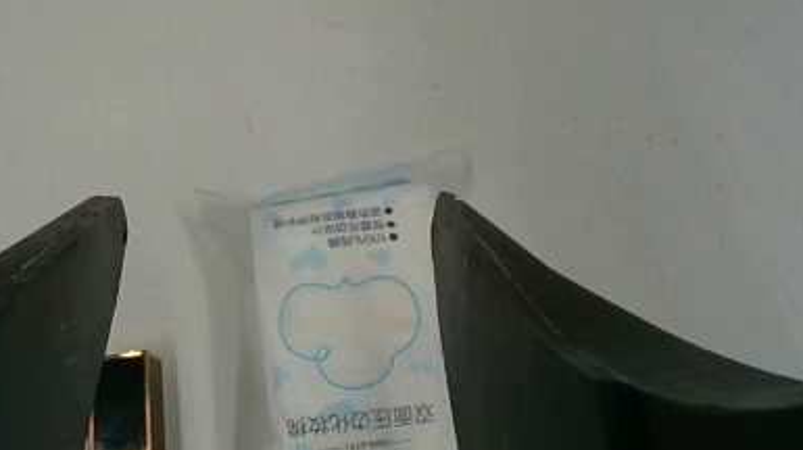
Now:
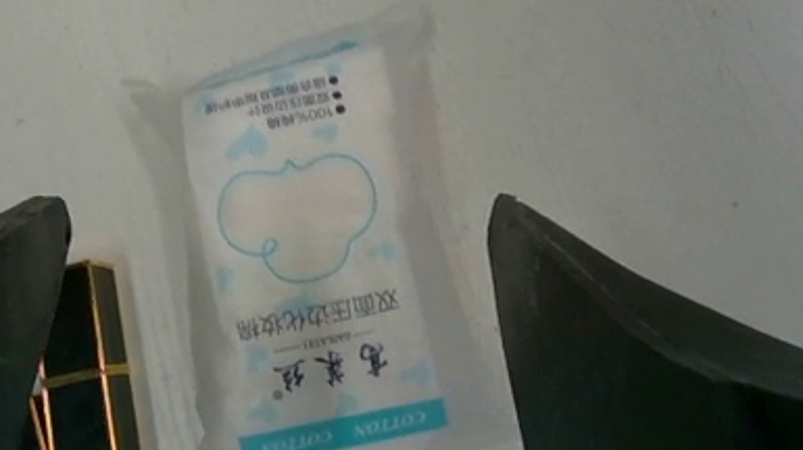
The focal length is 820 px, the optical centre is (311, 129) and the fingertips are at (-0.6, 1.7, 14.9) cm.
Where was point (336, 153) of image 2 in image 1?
[387, 275]
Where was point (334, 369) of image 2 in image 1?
out of view
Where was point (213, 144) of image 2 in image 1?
[279, 256]
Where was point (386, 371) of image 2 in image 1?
out of view
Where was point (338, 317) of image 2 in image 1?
[379, 424]
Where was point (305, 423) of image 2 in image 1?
out of view
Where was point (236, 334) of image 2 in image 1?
[285, 430]
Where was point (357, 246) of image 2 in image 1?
[401, 361]
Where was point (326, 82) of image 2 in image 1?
[382, 211]
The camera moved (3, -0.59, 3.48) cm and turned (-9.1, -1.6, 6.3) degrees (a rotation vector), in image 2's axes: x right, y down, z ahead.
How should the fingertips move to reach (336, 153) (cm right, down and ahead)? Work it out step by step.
In image 1: (387, 275)
Lens distortion: small
Corrected for the turn = (387, 275) rotated by (9.1, 1.6, -6.3) degrees = (417, 133)
Disparity in x = 417 - 336 = 81 px
Pixels from centre = 417 - 311 = 106 px
Depth = (focal length · move right - pixels from centre · move ahead) / disparity = (820 · 3 - 106 · 3.48) / 81 = (2460 - 368.88) / 81 = 2091.12 / 81 = 25.8 cm
Right of the camera = (x - centre x) · depth / focal length = (336 - 311) · 25.8 / 820 = 0.8 cm
Down from the camera = (y - centre y) · depth / focal length = (153 - 129) · 25.8 / 820 = 0.8 cm
From the fingertips = (right, down, depth) - fingertips = (0.8, 0.8, 25.8) - (-0.6, 1.7, 14.9) = (1.4, -0.9, 10.9) cm
Between the fingers? no
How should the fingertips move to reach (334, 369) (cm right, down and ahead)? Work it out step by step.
In image 1: out of view, so can't triangulate
Estimated depth ≈ 23.9 cm
Right of the camera = (x - centre x) · depth / focal length = (334 - 311) · 23.9 / 820 = 0.7 cm
Down from the camera = (y - centre y) · depth / focal length = (369 - 129) · 23.9 / 820 = 7.0 cm
From the fingertips = (right, down, depth) - fingertips = (0.7, 7.0, 23.9) - (-0.6, 1.7, 14.9) = (1.3, 5.3, 9.0) cm
Between the fingers? no
